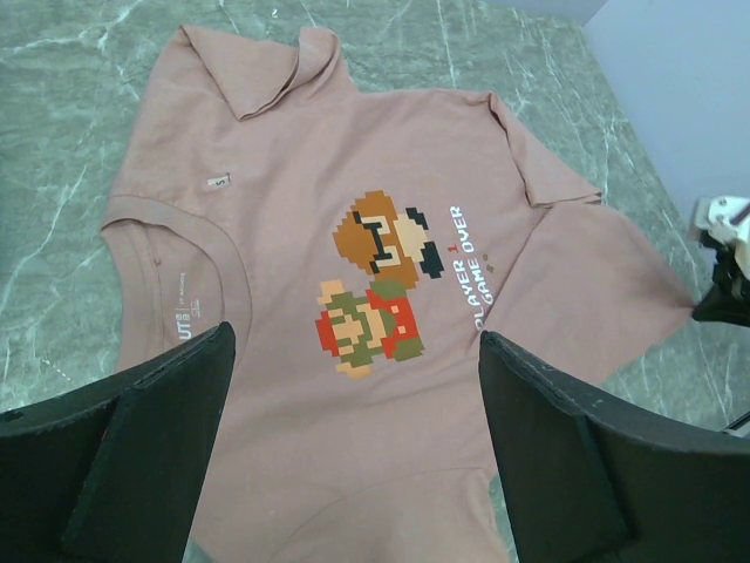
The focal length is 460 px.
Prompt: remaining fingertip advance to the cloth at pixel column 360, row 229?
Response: 0.247 metres or so.

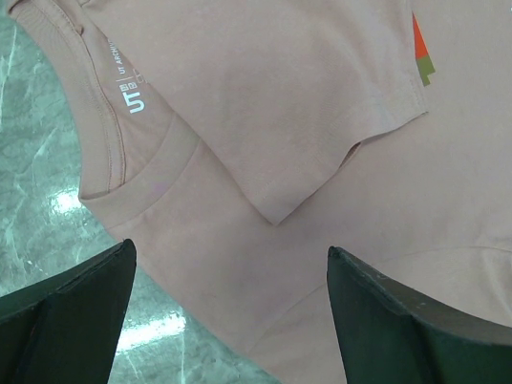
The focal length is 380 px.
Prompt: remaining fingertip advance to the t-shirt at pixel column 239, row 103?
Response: 0.134 metres or so.

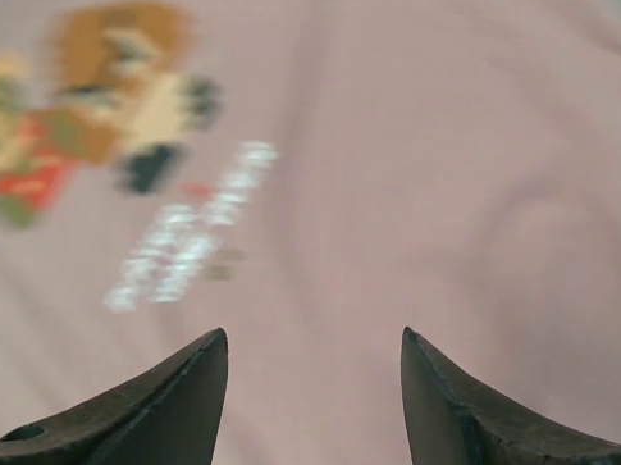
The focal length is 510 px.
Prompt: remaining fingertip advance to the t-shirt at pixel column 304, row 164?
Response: 0.150 metres or so.

